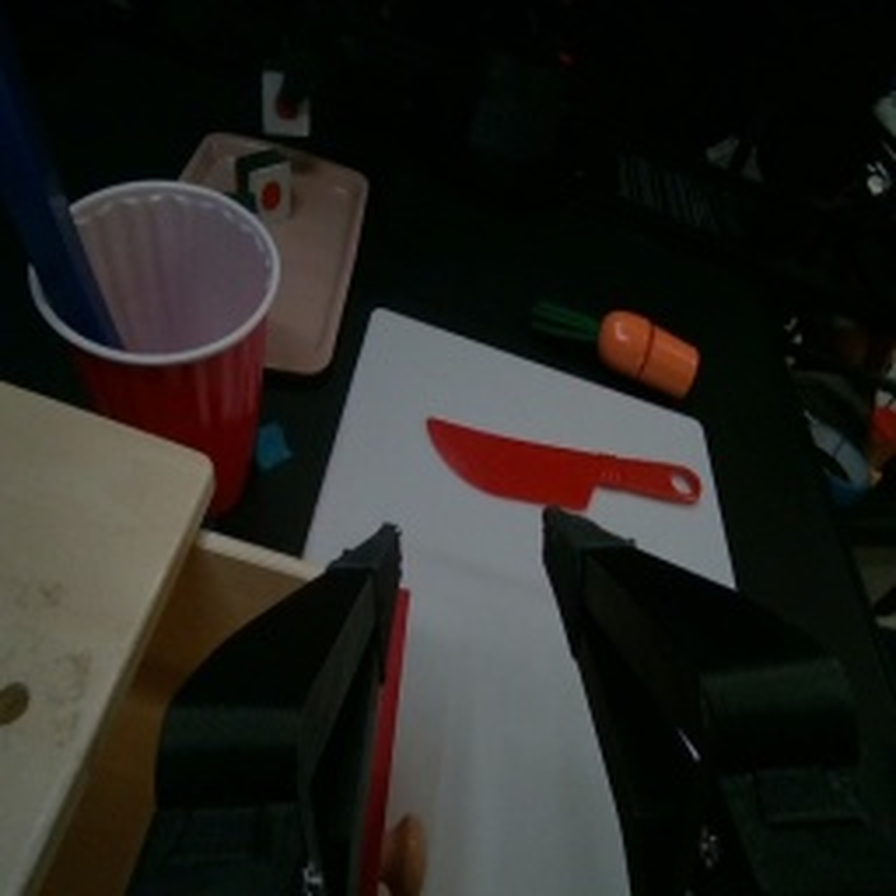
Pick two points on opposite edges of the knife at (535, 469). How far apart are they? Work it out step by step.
True size ≈ 15.6 cm
Edges: (440, 451), (694, 501)
Size in pixels = √((694 − 440)² + (501 − 451)²) = 259 px
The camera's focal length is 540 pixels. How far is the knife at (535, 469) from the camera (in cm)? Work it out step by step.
Distance from the camera = focal length × true size / size in pixels = 540 × 15.6 / 259 = 32.5 cm
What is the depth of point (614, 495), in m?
0.317
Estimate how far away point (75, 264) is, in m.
0.180
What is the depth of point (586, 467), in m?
0.321
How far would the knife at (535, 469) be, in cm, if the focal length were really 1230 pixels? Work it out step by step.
Distance from the camera = focal length × true size / size in pixels = 1230 × 15.6 / 259 = 74.1 cm
